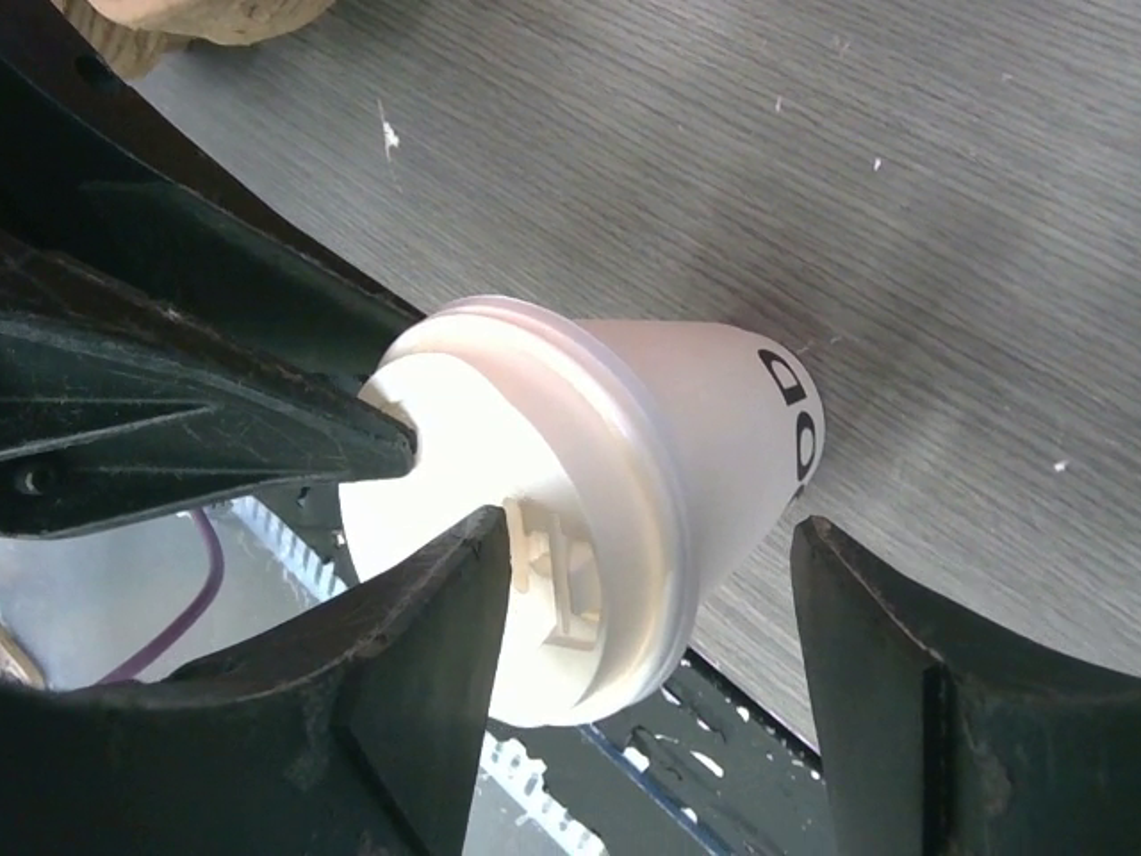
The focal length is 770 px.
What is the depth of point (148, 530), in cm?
48.6
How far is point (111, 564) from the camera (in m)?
0.528
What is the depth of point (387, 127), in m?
0.306
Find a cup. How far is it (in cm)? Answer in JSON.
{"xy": [633, 428], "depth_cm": 13.6}
